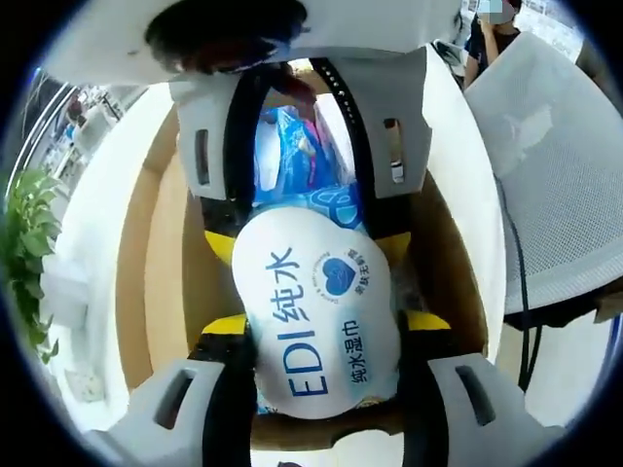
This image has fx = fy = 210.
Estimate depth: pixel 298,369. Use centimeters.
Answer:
Close to 7.7 cm.
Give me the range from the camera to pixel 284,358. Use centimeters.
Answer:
7.9 cm or so.
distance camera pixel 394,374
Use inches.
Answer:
Looks like 2.9 in.
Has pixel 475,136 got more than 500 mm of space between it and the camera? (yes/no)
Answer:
no
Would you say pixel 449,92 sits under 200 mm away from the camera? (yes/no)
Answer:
no
